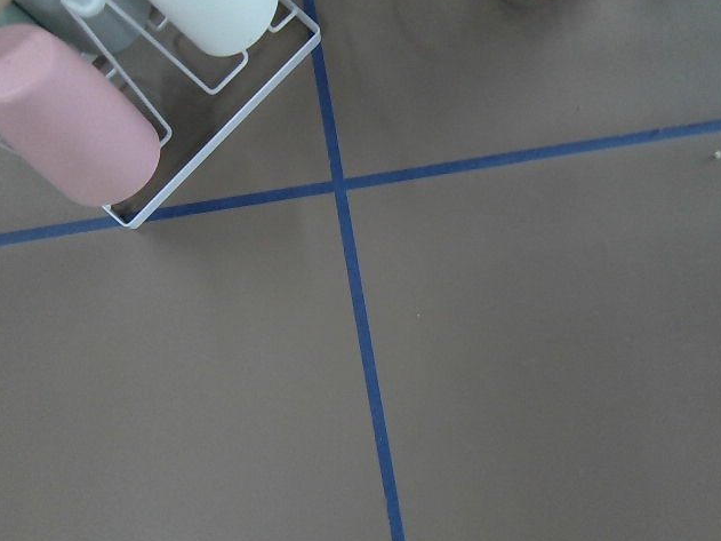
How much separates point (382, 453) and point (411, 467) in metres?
0.025

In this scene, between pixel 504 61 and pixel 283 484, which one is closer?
pixel 283 484

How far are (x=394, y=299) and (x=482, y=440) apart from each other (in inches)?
5.14

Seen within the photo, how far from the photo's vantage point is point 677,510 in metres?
0.409

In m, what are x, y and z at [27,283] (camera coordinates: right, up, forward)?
(-0.270, -0.010, 0.431)

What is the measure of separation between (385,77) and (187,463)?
351 millimetres

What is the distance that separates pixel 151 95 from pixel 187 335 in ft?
0.664

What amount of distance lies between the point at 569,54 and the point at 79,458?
516 mm

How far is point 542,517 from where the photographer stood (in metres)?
0.410

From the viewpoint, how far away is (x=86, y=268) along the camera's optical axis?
432mm

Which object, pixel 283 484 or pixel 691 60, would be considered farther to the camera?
pixel 691 60

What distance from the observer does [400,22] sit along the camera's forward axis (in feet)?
1.475

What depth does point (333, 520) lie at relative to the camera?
0.411 meters

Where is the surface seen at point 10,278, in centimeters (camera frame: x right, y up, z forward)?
(-28.5, -0.7, 43.2)

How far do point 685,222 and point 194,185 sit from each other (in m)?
0.401

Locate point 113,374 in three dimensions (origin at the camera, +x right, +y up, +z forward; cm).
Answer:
(-19.7, -8.3, 42.4)

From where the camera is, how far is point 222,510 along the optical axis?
0.413 metres

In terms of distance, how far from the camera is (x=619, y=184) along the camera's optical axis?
1.423 feet

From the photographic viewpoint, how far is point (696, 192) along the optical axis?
17.02 inches

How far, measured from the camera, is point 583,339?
42.3 centimetres
